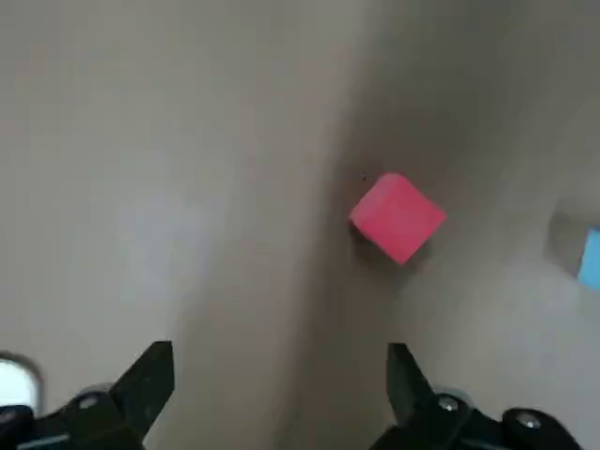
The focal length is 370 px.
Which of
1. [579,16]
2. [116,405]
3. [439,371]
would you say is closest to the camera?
[116,405]

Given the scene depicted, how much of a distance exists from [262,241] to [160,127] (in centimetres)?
16.0

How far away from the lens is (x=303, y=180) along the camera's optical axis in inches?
15.23

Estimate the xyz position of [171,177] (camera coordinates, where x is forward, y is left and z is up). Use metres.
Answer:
(0.385, 0.139, 0.056)

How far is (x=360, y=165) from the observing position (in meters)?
0.383

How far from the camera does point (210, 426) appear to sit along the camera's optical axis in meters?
0.452

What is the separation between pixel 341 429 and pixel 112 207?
380 millimetres

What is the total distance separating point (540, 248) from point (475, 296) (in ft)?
0.288

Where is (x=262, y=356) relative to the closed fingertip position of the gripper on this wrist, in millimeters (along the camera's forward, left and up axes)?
(275, 39, -100)

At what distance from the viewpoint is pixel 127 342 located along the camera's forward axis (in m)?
0.427

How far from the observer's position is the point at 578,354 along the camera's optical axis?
431 millimetres

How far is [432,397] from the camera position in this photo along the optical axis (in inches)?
3.94

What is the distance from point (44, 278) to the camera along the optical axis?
0.409 metres

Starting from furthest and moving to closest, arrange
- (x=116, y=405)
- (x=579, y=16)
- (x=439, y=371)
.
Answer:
(x=439, y=371) > (x=579, y=16) > (x=116, y=405)

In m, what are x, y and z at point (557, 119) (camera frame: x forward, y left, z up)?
(0.372, -0.264, 0.115)

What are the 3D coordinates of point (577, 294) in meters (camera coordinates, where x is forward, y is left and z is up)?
(0.414, -0.318, -0.074)

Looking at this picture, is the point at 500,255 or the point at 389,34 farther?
the point at 500,255

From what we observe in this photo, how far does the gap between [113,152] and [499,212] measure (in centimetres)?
41.7

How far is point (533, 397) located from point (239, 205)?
0.426m

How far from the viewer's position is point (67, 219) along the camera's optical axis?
0.395 metres

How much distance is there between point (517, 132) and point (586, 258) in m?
0.165

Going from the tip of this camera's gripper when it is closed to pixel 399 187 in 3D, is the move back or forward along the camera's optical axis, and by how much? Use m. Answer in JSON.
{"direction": "forward", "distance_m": 0.175}

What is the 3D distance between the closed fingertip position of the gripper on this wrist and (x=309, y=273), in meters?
0.254

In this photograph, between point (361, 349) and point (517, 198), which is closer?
point (517, 198)

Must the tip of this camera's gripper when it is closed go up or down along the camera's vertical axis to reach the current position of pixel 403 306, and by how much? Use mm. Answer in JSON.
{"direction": "down", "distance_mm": 37}

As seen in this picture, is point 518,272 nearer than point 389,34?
No

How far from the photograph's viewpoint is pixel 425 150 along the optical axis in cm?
38.0
